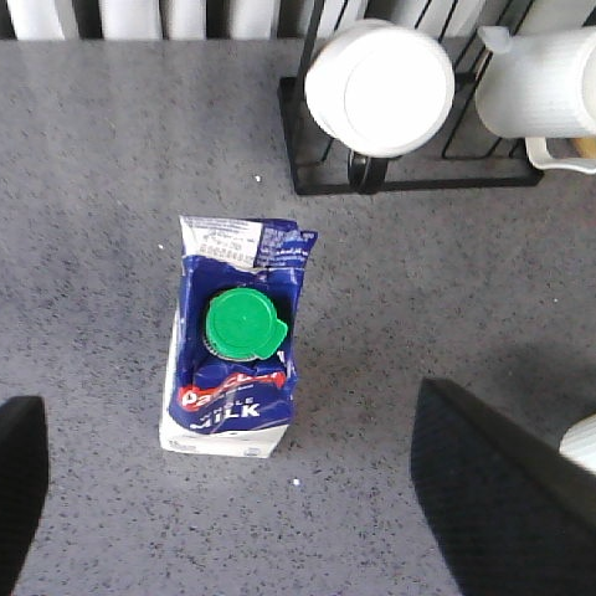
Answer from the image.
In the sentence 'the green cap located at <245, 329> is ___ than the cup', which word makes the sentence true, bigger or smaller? Smaller.
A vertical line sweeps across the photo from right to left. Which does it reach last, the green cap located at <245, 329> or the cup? The green cap.
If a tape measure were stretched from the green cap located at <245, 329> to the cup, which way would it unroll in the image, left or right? Right.
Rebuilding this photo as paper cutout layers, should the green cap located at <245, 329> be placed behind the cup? No.
